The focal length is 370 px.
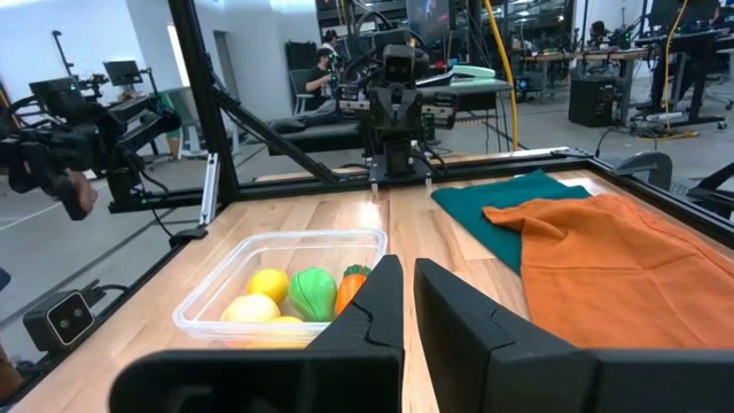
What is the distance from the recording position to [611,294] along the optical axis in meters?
0.362

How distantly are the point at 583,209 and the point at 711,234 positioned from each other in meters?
0.143

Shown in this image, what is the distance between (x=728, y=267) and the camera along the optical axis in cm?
37.9

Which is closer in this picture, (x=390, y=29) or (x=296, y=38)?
(x=390, y=29)

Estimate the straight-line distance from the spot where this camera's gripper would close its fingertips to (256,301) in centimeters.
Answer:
27.7

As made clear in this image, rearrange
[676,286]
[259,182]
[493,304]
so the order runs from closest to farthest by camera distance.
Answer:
[493,304]
[676,286]
[259,182]

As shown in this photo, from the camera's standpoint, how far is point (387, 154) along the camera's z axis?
75.3 centimetres

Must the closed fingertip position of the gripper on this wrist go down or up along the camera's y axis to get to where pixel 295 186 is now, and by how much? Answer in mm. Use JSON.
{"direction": "up", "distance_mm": 67}

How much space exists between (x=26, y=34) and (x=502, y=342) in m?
5.327

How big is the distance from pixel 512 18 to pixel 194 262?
506.1 centimetres

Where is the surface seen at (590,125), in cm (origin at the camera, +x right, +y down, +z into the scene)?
(237.8, -88.6, 389.8)

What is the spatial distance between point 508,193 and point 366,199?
10.03 inches

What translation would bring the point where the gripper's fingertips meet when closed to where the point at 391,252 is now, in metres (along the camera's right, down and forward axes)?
(0.026, 0.040, 0.398)

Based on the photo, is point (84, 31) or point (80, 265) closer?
point (80, 265)

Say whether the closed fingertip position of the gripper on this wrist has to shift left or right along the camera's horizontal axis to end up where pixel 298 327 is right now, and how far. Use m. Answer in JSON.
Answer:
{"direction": "left", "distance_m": 0.062}

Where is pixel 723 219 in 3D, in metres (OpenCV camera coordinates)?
(0.444, 0.012, 0.457)

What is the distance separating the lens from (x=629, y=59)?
3693 millimetres

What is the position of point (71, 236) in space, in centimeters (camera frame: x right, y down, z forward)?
(-230.5, 21.4, 290.8)

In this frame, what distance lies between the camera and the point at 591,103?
3843mm

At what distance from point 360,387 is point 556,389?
0.072 feet

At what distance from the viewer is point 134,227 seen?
9.647 feet

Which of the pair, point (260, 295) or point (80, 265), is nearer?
point (260, 295)

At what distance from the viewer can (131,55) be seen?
4125 millimetres

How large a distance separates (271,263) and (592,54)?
4.638 metres

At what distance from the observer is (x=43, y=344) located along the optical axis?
36.8cm

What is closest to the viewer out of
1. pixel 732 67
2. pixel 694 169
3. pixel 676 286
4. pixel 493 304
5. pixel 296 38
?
pixel 493 304

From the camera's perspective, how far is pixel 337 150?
43.88 inches
